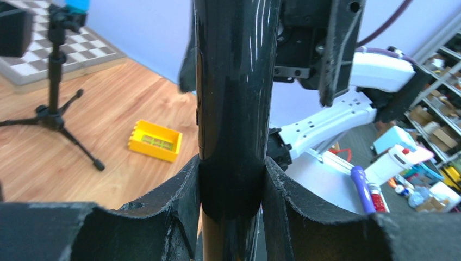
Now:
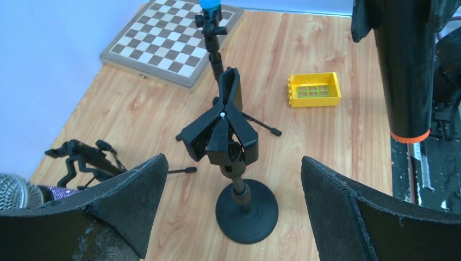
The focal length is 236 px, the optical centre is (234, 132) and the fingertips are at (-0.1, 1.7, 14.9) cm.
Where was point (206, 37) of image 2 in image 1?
[51, 24]
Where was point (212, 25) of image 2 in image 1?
[64, 17]
